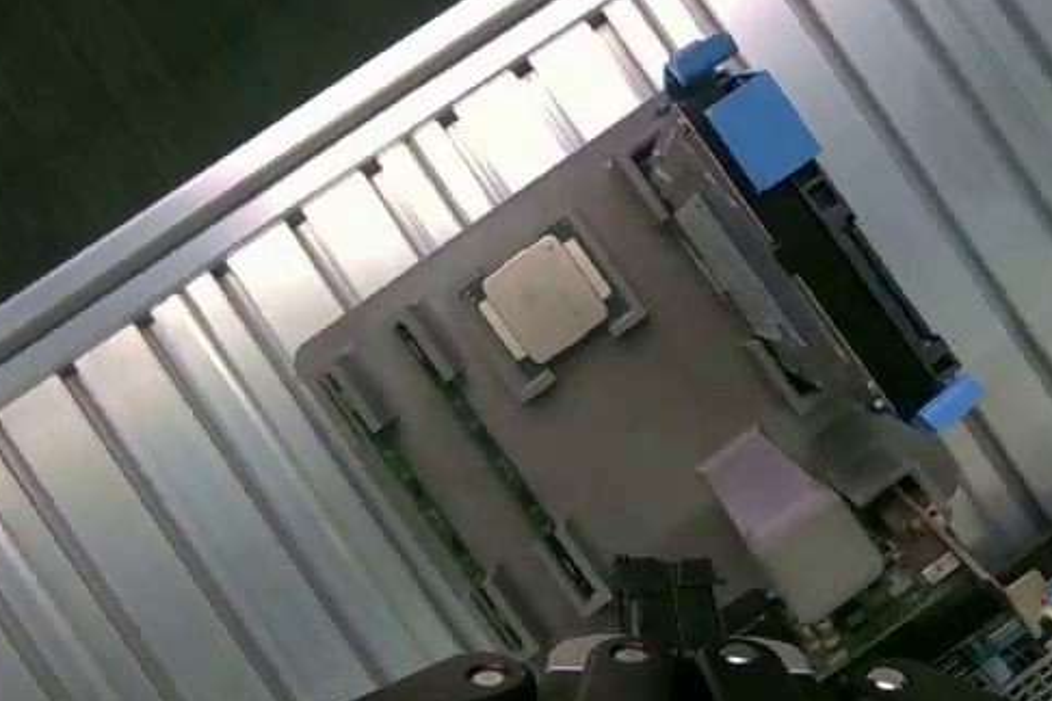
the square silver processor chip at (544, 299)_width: 4.8cm
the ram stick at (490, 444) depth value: 36.2cm
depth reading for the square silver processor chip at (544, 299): 35.3cm
